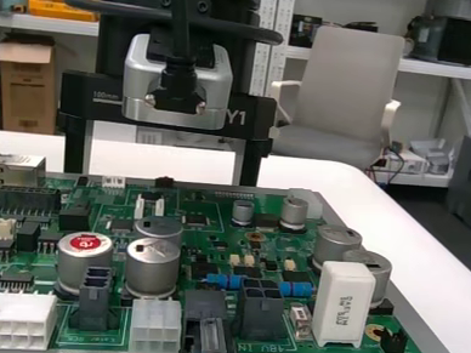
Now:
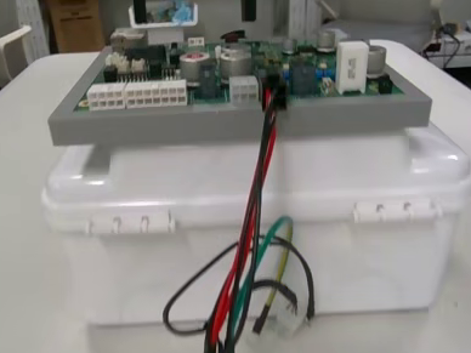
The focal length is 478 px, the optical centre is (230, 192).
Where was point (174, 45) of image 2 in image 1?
[81, 181]
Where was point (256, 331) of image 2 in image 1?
out of view
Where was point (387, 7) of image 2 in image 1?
[340, 121]
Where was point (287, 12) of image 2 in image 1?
hidden
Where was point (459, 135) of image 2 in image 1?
[425, 296]
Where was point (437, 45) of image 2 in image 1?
[383, 161]
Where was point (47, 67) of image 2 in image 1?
out of view
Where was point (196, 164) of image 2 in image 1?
out of view
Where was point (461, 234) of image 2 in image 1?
out of view
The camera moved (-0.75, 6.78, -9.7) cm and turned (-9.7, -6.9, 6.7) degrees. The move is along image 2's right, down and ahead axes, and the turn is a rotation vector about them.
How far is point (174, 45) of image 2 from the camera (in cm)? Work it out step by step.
In image 1: (81, 181)
Lens distortion: small
Corrected for the turn = (81, 181) rotated by (9.7, 6.9, -6.7) degrees = (135, 115)
Shift in y = 115 - 45 = 70 px
Pixels from centre = 115 - 192 = -77 px
Depth = (focal length * move down - pixels from centre * move ahead) / shift = (478 * 6.78 - (-77) * (-9.7)) / 70 = (3240.84 - 746.9) / 70 = 2493.94 / 70 = 35.6 cm
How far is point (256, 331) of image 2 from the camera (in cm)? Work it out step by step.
In image 1: out of view, so can't triangulate
Depth ~ 29.8 cm
